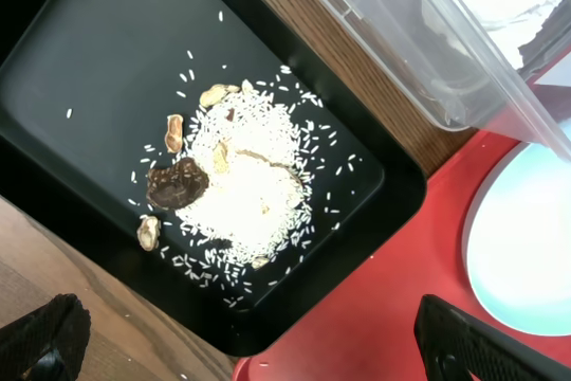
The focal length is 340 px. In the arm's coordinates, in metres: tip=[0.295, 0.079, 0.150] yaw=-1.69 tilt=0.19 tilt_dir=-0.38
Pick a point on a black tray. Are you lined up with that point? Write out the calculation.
Black tray: pixel (52, 96)
Spot straight below the gripper: (240, 182)
Offset right in the image ~ -0.126 m
Offset up in the image ~ 0.056 m
Image right, in the arm's axes = (cos(yaw), sin(yaw)) = (cos(-1.69), sin(-1.69)) = (-0.119, -0.993)
Image up, in the arm's axes = (-sin(yaw), cos(yaw)) = (0.993, -0.119)
Move = offset right * image right + offset up * image up = -0.126 * (-0.119, -0.993) + 0.056 * (0.993, -0.119) = (0.071, 0.118) m
Goal = tip + move = (0.295, 0.079) + (0.071, 0.118) = (0.366, 0.197) m
Distance to move = sqrt(0.071**2 + 0.118**2) = 0.138 m
Lined up (within 0.02 m)? 0.138 >= 0.02, so no
